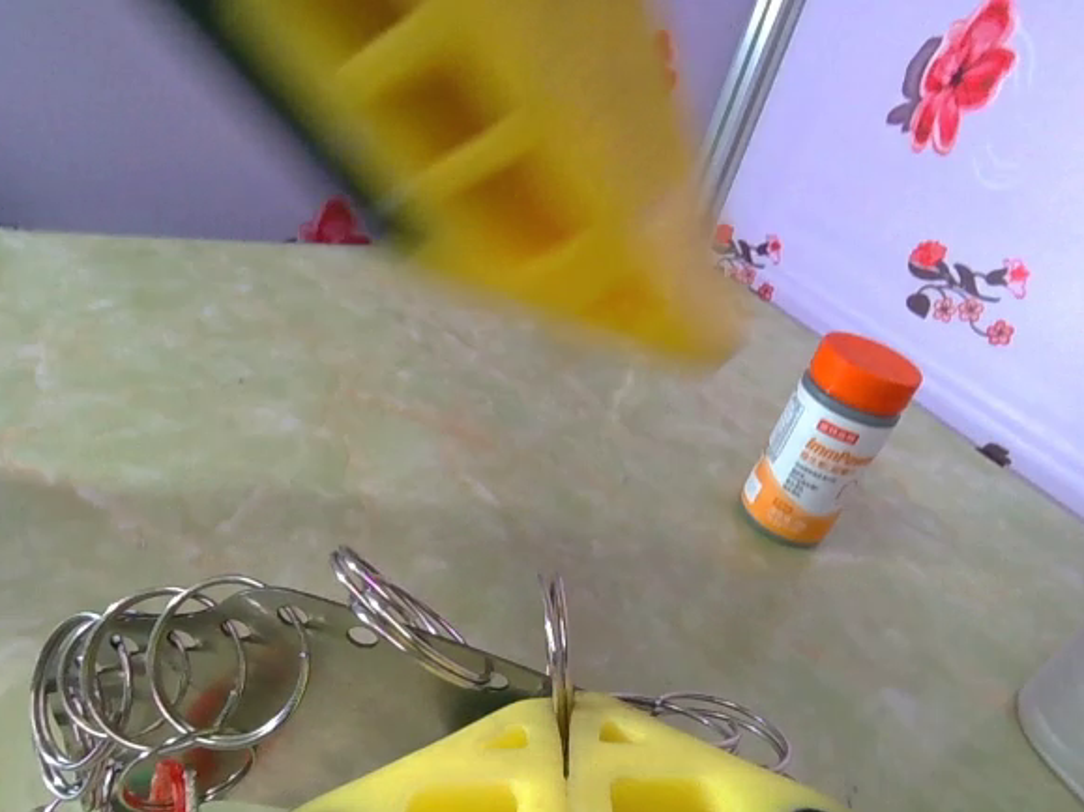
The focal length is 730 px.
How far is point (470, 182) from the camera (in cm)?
6.7
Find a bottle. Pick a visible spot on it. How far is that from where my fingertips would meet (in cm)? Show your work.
Where the fingertips would meet: pixel (563, 735), depth ~ 9.3 cm
Bottle: pixel (826, 440), depth ~ 36.4 cm
Ahead = object depth - fingertip depth = 36.4 - 9.3 = 27.1 cm
Right of the fingertips ~ 13.7 cm
Down from the fingertips ~ -4.1 cm
Straight-line distance = sqrt(ahead**2 + right**2 + down**2) = sqrt(27.1**2 + 13.7**2 + (-4.1)**2) = 30.6 cm
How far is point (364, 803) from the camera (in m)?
0.067
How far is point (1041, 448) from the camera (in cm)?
56.8
